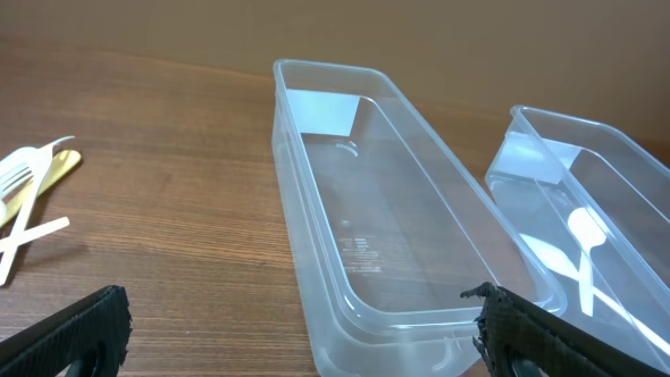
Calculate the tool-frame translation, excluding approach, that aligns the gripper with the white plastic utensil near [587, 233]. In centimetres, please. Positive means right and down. +29.3, +15.1
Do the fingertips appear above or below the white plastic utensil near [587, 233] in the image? below
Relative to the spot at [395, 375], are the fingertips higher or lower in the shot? higher
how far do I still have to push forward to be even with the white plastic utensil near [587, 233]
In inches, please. 9.6
